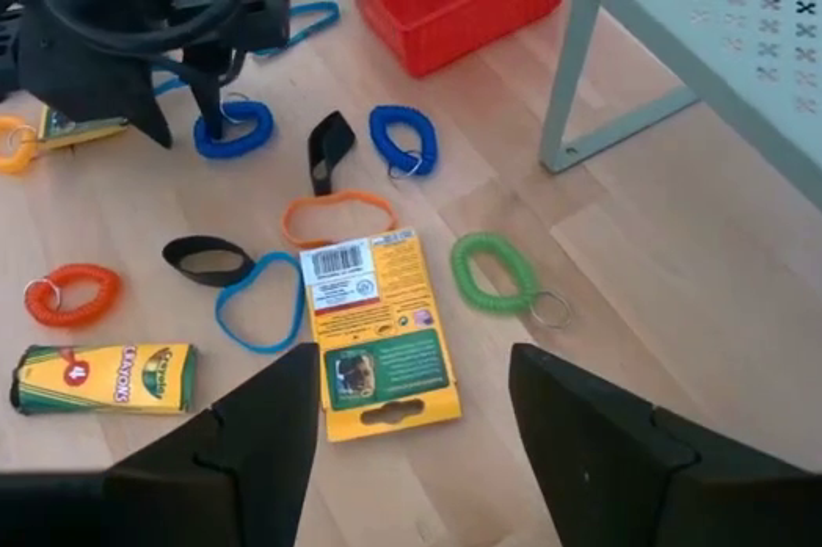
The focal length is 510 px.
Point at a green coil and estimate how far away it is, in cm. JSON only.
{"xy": [490, 243], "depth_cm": 30.2}
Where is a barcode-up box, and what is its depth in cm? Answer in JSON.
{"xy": [388, 381], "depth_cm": 26.8}
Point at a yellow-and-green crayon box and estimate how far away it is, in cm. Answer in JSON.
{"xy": [130, 376], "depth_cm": 28.0}
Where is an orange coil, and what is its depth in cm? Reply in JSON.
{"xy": [68, 275], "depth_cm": 32.5}
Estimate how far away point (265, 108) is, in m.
0.36
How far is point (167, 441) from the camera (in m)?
0.06
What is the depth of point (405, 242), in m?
0.30
